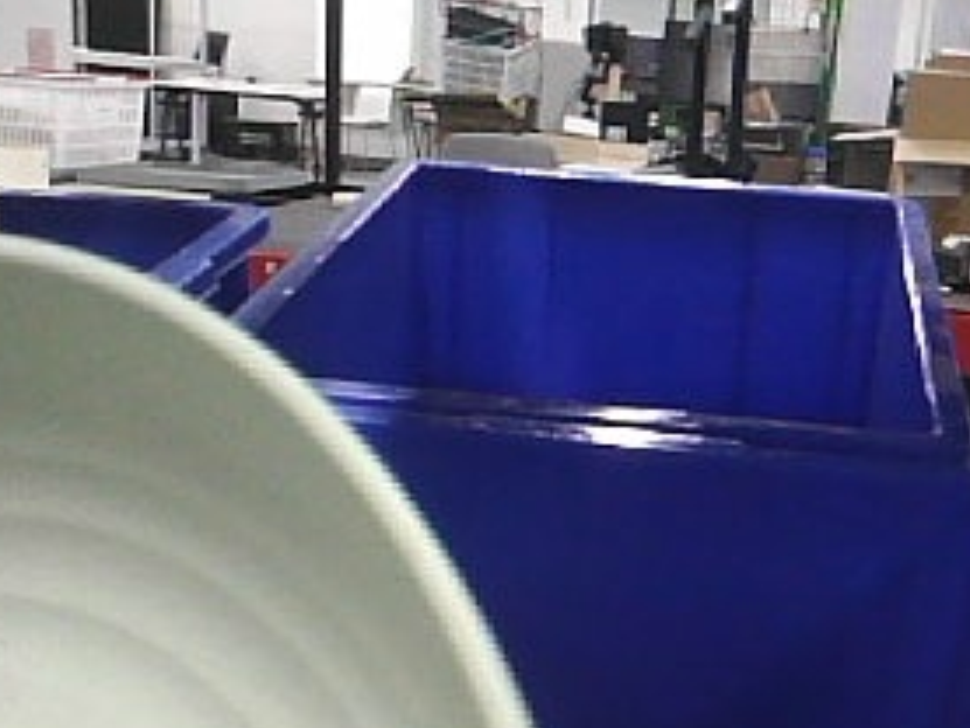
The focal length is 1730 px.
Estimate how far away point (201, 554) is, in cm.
17.6
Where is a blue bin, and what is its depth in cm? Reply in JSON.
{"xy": [709, 309], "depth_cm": 117.2}
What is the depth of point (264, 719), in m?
0.175
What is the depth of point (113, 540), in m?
0.180
